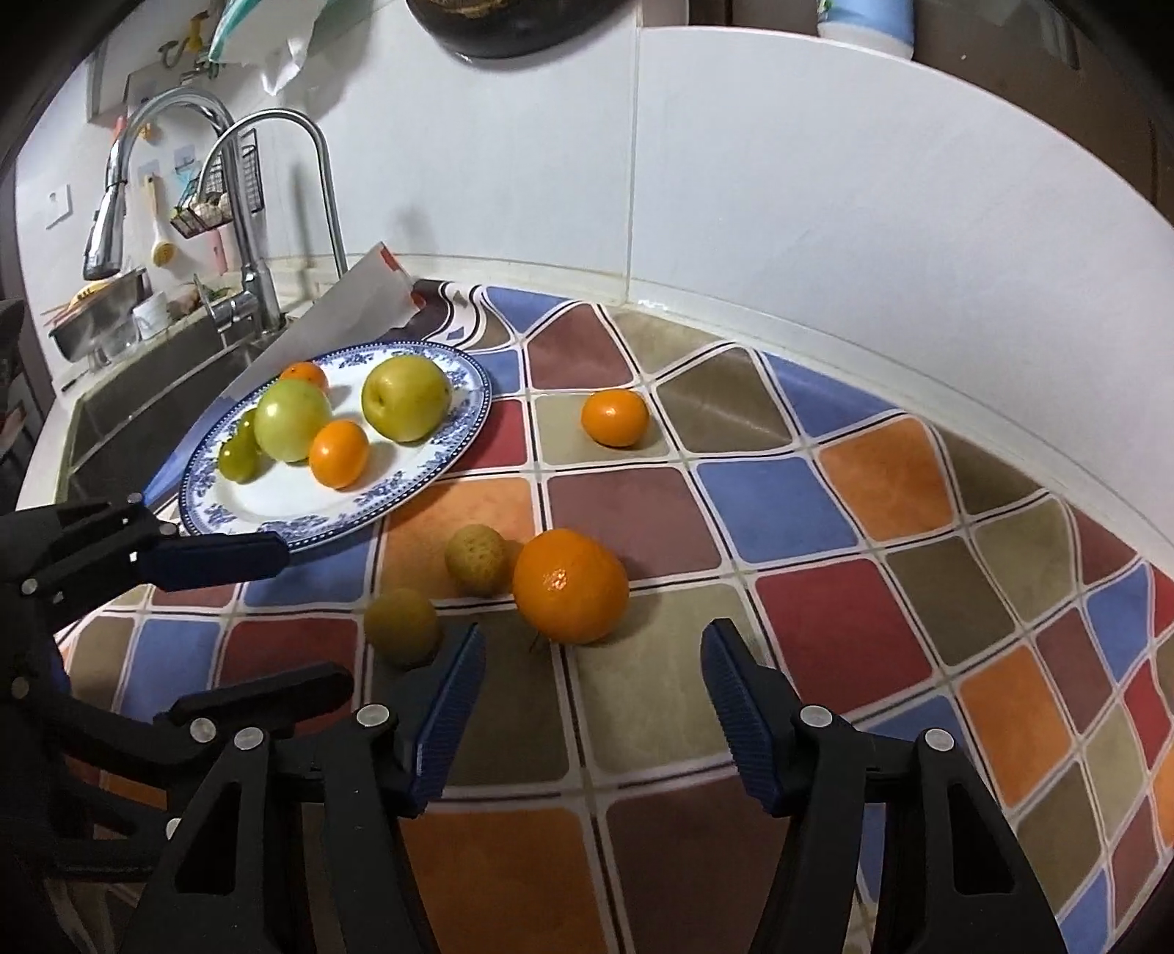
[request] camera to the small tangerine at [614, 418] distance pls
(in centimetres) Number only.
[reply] 22.8
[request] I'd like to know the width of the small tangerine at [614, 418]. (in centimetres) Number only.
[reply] 3.7
